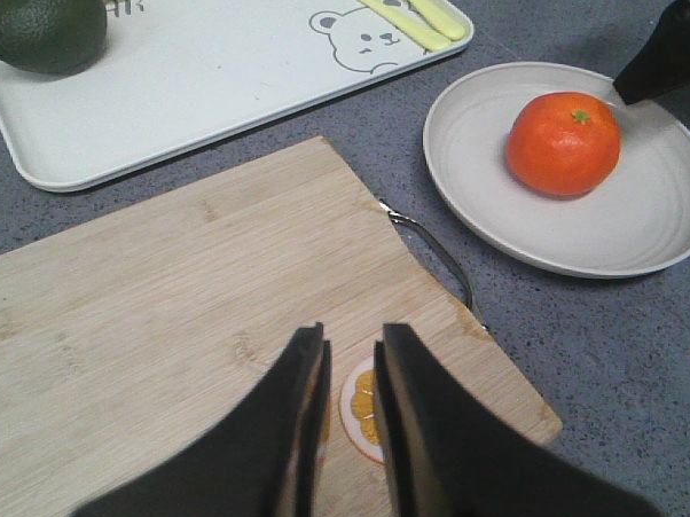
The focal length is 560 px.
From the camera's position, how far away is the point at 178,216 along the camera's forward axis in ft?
1.135

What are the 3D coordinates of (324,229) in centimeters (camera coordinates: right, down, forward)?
(-1.2, -1.8, 34.7)

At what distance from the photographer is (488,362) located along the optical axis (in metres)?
0.302

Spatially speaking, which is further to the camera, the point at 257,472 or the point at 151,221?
the point at 151,221

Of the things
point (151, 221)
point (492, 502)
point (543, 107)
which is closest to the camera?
point (492, 502)

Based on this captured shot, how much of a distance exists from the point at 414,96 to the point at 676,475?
1.017 ft

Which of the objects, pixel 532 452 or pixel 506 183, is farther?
pixel 506 183

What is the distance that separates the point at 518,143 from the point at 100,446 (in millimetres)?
300

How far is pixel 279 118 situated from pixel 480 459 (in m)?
0.383

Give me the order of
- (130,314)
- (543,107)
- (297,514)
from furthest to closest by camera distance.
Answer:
1. (543,107)
2. (130,314)
3. (297,514)

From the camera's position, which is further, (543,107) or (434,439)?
(543,107)

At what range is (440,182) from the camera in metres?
0.362

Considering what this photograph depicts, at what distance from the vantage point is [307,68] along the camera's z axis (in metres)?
0.454

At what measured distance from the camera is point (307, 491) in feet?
0.312

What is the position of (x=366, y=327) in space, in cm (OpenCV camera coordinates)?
(1.2, 3.8, 31.1)

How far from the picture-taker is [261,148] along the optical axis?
40.6 cm

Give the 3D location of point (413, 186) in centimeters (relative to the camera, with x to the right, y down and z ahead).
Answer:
(4.8, -5.1, 39.5)

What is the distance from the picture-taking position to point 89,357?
29.3 cm

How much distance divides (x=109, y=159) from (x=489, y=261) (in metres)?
0.264

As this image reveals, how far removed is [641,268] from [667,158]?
121mm

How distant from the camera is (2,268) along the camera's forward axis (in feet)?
1.043

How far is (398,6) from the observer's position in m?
0.513

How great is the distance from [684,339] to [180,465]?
13.68 inches
